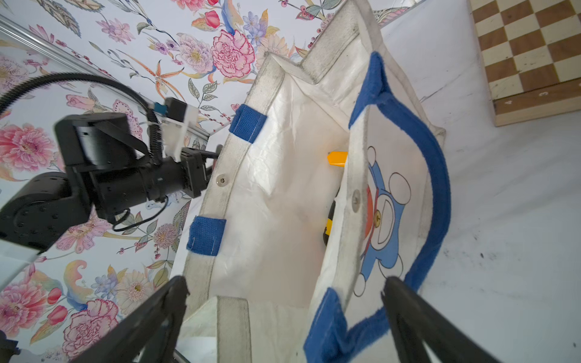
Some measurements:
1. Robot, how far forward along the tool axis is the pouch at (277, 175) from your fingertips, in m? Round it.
0.20 metres
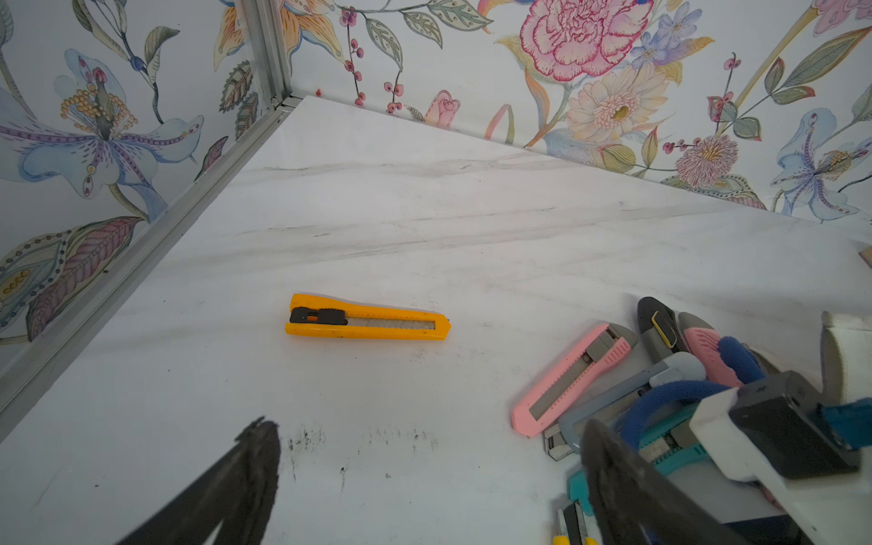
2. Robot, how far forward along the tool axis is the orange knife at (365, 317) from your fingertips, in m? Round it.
0.16 metres
